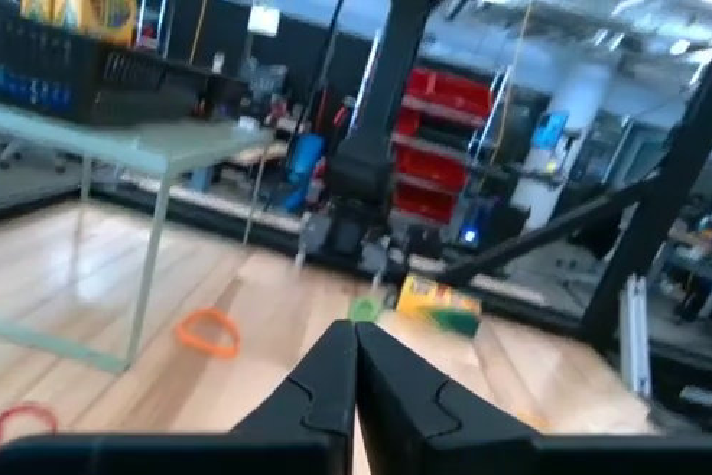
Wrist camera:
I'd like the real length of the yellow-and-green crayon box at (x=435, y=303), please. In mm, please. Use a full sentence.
In the real world, the longest dimension of the yellow-and-green crayon box at (x=435, y=303) is about 97mm.
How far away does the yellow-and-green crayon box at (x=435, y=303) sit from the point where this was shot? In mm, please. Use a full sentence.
From the viewpoint of this photo, the yellow-and-green crayon box at (x=435, y=303) is 551mm away.
